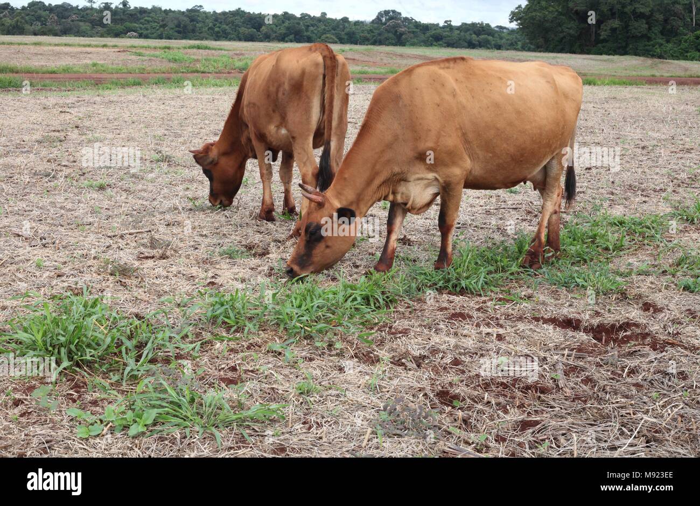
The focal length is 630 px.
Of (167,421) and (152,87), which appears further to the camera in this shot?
(152,87)

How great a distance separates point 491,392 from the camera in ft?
12.7

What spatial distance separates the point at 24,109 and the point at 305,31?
36.6m

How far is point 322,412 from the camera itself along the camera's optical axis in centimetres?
362

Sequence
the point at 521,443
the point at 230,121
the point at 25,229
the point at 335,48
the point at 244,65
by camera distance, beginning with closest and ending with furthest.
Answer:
the point at 521,443
the point at 25,229
the point at 230,121
the point at 244,65
the point at 335,48

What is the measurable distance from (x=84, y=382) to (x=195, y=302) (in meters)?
1.22

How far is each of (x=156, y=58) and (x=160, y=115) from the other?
50.0 feet

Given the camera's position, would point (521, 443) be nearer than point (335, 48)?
Yes

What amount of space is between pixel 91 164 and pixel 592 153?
817 centimetres

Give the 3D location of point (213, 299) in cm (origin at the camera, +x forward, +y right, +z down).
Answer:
(487, -106, 36)

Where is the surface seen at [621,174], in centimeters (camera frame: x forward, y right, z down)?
(941, 406, -118)

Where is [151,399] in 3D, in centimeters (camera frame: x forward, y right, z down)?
(362, -114, 85)

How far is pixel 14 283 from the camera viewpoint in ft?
17.0

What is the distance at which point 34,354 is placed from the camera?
12.9 feet

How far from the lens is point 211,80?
1989 cm

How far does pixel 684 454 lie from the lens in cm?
330

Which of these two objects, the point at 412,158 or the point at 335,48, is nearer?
the point at 412,158

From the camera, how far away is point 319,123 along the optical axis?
22.0 ft

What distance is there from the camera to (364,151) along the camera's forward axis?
5289mm

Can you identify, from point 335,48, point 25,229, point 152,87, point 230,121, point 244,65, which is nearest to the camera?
point 25,229

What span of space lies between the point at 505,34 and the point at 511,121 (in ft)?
189

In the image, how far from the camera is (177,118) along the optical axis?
43.6ft

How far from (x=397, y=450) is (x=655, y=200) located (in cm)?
616
